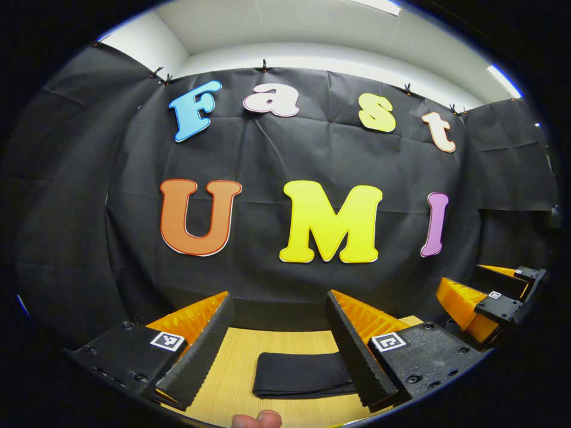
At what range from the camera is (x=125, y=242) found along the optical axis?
0.537 m

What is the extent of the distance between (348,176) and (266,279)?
45.8cm

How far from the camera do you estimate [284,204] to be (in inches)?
23.18

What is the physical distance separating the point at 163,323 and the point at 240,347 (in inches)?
22.83

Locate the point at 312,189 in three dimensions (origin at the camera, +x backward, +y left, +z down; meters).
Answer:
(-0.587, -0.085, -0.086)

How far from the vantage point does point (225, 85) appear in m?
0.591

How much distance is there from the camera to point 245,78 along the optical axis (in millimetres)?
590

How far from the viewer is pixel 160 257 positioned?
563 mm

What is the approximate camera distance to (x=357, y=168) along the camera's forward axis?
590mm

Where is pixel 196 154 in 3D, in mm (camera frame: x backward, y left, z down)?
(-599, 317, -244)

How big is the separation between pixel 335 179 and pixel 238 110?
460mm

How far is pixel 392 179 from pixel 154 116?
0.998 m

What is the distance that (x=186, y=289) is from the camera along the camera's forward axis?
0.555 m

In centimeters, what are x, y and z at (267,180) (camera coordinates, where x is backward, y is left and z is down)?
(-59.6, 5.8, -12.2)

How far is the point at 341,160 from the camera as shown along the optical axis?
1.946ft

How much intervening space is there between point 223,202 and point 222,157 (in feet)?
0.581

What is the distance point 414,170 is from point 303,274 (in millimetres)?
592

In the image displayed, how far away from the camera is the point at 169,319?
78mm
